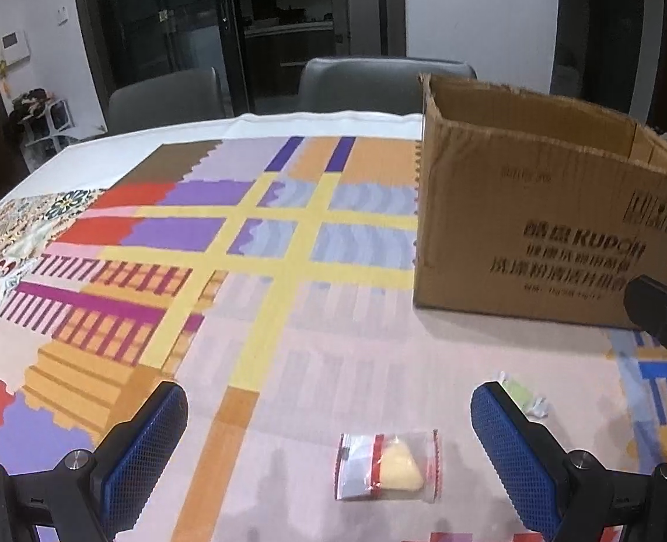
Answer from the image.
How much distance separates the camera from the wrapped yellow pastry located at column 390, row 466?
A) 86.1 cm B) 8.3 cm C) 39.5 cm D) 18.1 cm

D

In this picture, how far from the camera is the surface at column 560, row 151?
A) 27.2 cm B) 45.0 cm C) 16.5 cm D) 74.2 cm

C

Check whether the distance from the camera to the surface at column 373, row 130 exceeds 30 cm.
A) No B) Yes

B

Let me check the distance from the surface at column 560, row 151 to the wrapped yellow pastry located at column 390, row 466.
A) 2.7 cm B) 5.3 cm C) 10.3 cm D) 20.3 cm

D

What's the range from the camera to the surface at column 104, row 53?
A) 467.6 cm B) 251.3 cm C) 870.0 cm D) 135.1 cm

D

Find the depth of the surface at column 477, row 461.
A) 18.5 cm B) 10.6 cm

A

